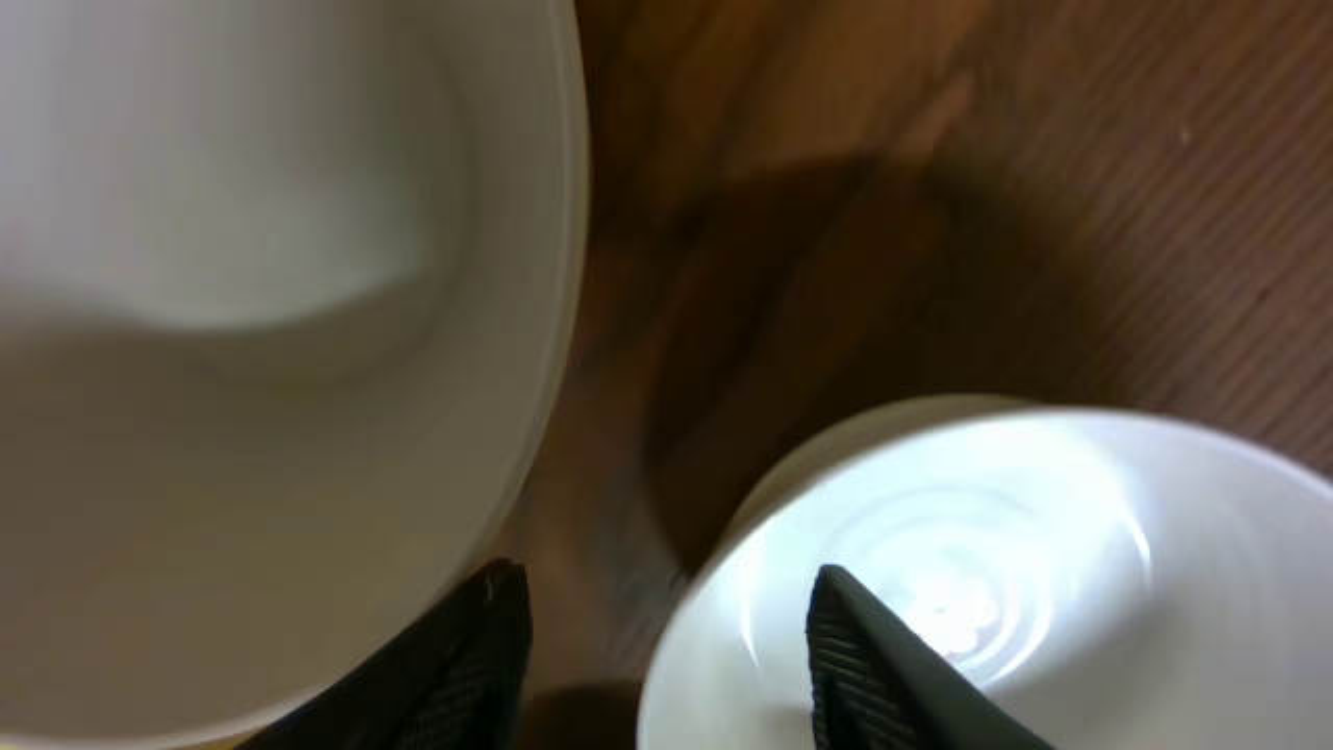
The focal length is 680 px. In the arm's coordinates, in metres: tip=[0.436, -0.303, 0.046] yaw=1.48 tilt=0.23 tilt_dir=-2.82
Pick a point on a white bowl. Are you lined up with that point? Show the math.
White bowl: pixel (1090, 544)
Going straight down, the gripper lands at: (685, 480)
Error right in the image ≈ 0.084 m
Error up in the image ≈ -0.010 m
Image right, in the arm's axes = (cos(yaw), sin(yaw)) = (cos(1.48), sin(1.48)) = (0.091, 0.996)
Image up, in the arm's axes = (-sin(yaw), cos(yaw)) = (-0.996, 0.091)
Move = error right × image right + error up × image up = 0.084 × (0.091, 0.996) + (-0.010) × (-0.996, 0.091) = (0.018, 0.083) m
New position = tip + move = (0.436, -0.303) + (0.018, 0.083) = (0.454, -0.220) m
Length of the move = √(0.018² + 0.083²) = 0.085 m
Lined up (within 0.02 m)? 0.085 ≥ 0.02, so no
